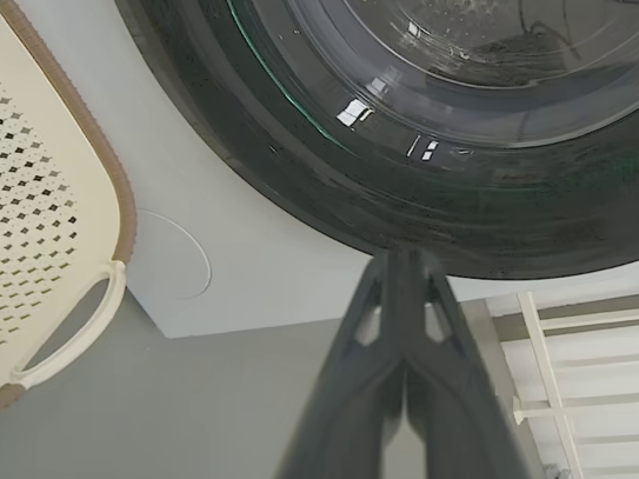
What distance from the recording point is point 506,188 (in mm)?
366

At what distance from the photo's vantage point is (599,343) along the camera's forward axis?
1559 millimetres

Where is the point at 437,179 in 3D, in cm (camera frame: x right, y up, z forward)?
(7.9, 4.0, 37.9)

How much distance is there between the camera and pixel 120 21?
402mm

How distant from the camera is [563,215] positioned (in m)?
0.356

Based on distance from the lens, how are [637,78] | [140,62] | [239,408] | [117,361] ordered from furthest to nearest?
1. [239,408]
2. [117,361]
3. [140,62]
4. [637,78]

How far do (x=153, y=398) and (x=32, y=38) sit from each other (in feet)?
1.245

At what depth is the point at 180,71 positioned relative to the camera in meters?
0.369

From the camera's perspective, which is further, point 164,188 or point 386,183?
point 164,188

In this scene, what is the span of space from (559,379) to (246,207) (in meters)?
1.480

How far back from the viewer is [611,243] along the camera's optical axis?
34.9 cm

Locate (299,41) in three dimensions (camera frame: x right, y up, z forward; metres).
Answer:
(-0.014, 0.130, 0.371)

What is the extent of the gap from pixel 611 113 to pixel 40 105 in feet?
1.296

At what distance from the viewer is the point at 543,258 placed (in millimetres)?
372

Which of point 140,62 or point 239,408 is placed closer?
point 140,62

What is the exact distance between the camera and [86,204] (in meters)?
0.456

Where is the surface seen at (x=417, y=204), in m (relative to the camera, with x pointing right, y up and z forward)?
(0.066, 0.023, 0.386)

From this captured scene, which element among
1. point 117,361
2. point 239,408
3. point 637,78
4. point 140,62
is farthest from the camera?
point 239,408

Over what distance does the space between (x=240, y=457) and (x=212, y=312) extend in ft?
0.835

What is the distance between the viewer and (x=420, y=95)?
390mm

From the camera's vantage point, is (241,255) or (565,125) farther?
(241,255)

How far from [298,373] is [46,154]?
541mm

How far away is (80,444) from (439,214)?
1.268 ft
